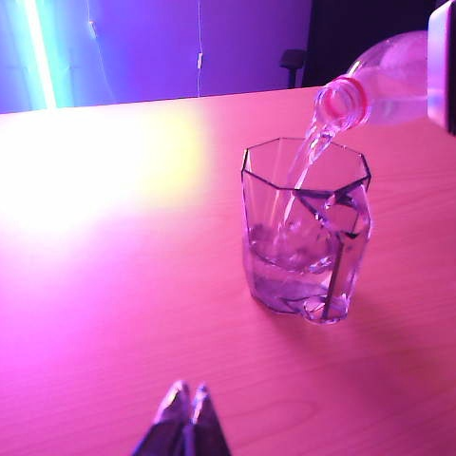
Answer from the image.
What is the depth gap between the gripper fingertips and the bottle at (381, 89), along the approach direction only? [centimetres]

The axial distance from the jaws to the bottle at (381, 89) is 22.9cm.

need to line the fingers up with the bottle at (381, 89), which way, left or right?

With respect to the fingers, the bottle at (381, 89) is located on the right.

